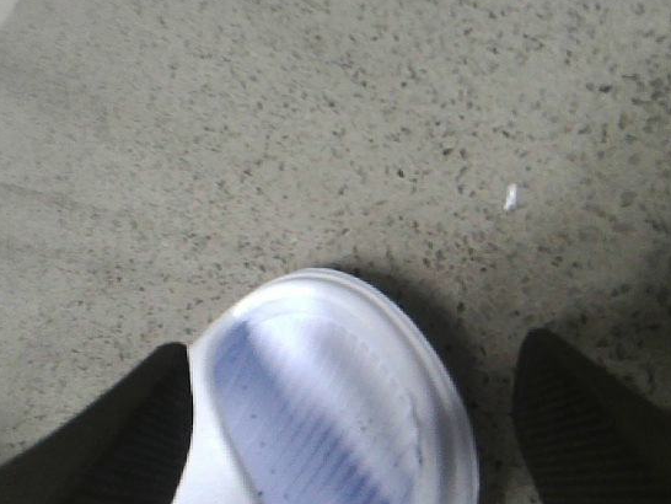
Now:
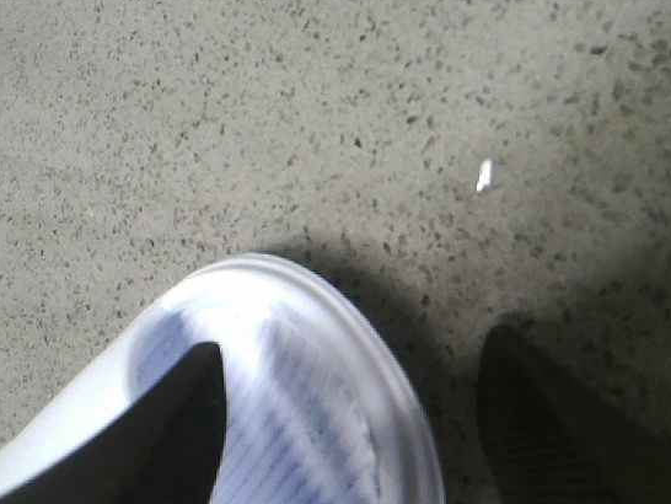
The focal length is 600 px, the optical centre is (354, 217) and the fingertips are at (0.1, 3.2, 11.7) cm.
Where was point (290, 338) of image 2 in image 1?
[343, 337]
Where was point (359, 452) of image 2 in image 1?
[404, 433]
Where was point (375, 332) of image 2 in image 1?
[419, 332]
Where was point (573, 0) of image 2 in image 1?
[583, 47]
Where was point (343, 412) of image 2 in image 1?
[390, 399]
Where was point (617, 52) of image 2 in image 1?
[621, 89]
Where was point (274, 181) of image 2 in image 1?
[327, 208]
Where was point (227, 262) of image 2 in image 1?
[287, 276]
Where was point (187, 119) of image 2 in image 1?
[251, 159]
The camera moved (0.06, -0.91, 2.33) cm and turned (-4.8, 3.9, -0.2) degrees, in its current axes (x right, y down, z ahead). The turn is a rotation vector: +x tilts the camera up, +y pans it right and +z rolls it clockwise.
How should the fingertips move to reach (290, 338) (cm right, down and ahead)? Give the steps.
Match in image 1: (343, 337)
Lens distortion: small
With the camera's turn undone = (343, 337) rotated by (4.8, -3.9, 0.2) degrees = (302, 286)
Disparity in y = 286 - 338 = -52 px
Pixels from centre = 286 - 217 = 69 px
Depth = (focal length · move down - pixels from centre · move ahead) / disparity = (600 · (-0.91) - 69 · 2.33) / (-52) = (-546 - 160.77) / (-52) = -706.77 / (-52) = 13.6 cm
Right of the camera = (x - centre x) · depth / focal length = (290 - 354) · 13.6 / 600 = -1.5 cm
Down from the camera = (y - centre y) · depth / focal length = (338 - 217) · 13.6 / 600 = 2.7 cm
From the fingertips = (right, down, depth) - fingertips = (-1.5, 2.7, 13.6) - (0.1, 3.2, 11.7) = (-1.6, -0.5, 1.9) cm
Would the fingertips close on that exact spot? no
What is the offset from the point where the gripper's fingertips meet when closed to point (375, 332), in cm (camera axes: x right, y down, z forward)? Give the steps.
Match in image 1: (419, 332)
Lens distortion: small
With the camera's turn undone = (419, 332) rotated by (4.8, -3.9, 0.2) degrees = (377, 280)
Disparity in y = 280 - 332 = -52 px
Pixels from centre = 280 - 217 = 63 px
Depth = (focal length · move down - pixels from centre · move ahead) / disparity = (600 · (-0.91) - 63 · 2.33) / (-52) = (-546 - 146.79) / (-52) = -692.79 / (-52) = 13.3 cm
Right of the camera = (x - centre x) · depth / focal length = (375 - 354) · 13.3 / 600 = 0.5 cm
Down from the camera = (y - centre y) · depth / focal length = (332 - 217) · 13.3 / 600 = 2.5 cm
From the fingertips = (right, down, depth) - fingertips = (0.5, 2.5, 13.3) - (0.1, 3.2, 11.7) = (0.4, -0.7, 1.6) cm
Would the fingertips close on that exact spot? no
